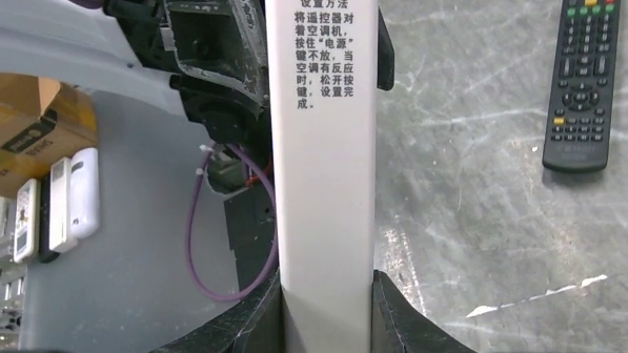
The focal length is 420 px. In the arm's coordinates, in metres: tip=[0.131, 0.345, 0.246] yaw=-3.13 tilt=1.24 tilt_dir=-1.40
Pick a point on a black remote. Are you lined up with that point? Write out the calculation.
Black remote: pixel (583, 82)
Spot straight below the gripper: (329, 281)
Offset right in the picture ~ 0.126 m
Offset up in the picture ~ 0.202 m
Picture right, in the arm's axes = (cos(yaw), sin(yaw)) = (cos(-3.13), sin(-3.13)) = (-1.000, -0.012)
Picture up, in the arm's axes = (-sin(yaw), cos(yaw)) = (0.012, -1.000)
Move = offset right * picture right + offset up * picture up = 0.126 * (-1.000, -0.012) + 0.202 * (0.012, -1.000) = (-0.124, -0.204) m
Goal = tip + move = (0.131, 0.345) + (-0.124, -0.204) = (0.007, 0.141) m
Distance to move = sqrt((-0.124)**2 + (-0.204)**2) = 0.239 m
Lined up (within 0.02 m)? 0.239 >= 0.02, so no
